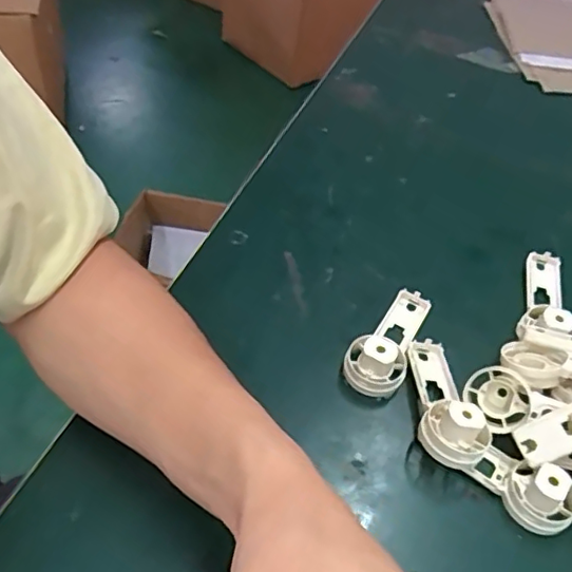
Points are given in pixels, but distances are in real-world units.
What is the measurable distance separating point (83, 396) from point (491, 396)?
0.838 feet

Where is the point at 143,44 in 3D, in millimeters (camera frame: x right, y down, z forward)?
(-541, -913, 2271)

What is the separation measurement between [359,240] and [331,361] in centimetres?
12.9

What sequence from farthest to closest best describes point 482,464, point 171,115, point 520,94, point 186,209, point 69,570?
point 171,115 → point 186,209 → point 520,94 → point 482,464 → point 69,570

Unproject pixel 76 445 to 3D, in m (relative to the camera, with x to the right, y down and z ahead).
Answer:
(-0.118, 0.090, 0.339)

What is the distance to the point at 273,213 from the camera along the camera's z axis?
50.5 centimetres

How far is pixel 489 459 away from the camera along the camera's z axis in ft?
1.20

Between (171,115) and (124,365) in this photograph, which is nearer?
(124,365)

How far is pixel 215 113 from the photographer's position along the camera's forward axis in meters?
2.25

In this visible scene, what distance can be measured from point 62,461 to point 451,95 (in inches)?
21.33

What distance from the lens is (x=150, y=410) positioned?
0.29 m

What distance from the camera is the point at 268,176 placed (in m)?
0.54

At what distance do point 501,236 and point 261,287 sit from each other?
0.706ft

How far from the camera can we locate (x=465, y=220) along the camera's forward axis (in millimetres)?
521

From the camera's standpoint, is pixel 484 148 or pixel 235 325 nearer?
pixel 235 325

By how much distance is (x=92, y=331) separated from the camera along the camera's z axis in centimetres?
31.4

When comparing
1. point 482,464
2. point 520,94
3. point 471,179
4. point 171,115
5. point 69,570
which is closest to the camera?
point 69,570

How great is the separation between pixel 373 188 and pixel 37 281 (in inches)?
12.40

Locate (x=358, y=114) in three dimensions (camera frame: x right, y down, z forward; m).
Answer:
(0.075, -0.178, 0.622)

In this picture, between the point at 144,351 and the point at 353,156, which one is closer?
the point at 144,351

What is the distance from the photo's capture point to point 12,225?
30.2 cm

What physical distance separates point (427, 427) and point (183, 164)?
1.91m

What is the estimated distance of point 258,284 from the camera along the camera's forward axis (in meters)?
0.44
